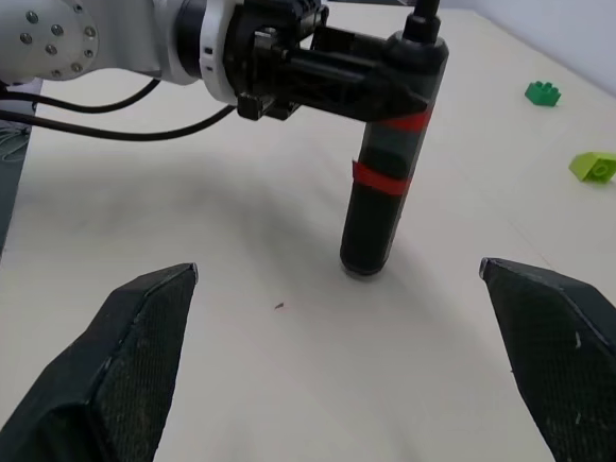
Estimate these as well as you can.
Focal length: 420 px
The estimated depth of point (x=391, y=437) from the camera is 22 cm.
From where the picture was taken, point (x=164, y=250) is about 29 cm away.
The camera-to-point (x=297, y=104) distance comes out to 23 cm.
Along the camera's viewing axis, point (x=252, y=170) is 36 cm out.
